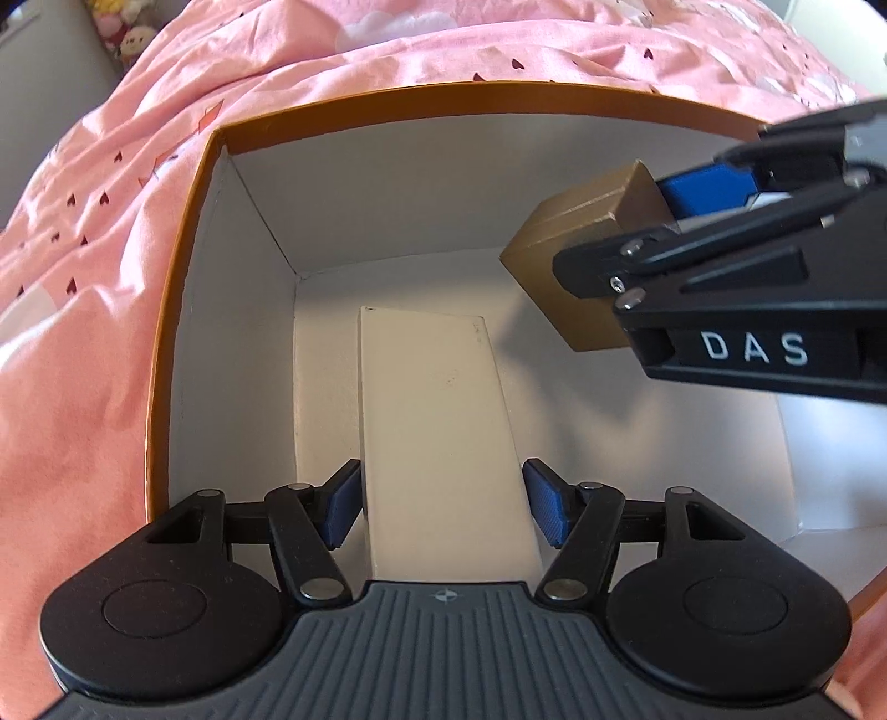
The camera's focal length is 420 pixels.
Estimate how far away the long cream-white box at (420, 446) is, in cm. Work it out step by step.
Real size ≈ 5.0 cm
Edge pixels: (360, 451), (513, 440)
Size in pixels = sqrt((513 - 360)^2 + (451 - 440)^2) = 153 px
Distance from the camera = focal length * real size / size in pixels = 420 * 5.0 / 153 = 13.7 cm
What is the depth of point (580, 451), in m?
0.20
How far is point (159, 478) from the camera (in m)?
0.09
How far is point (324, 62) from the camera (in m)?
0.33
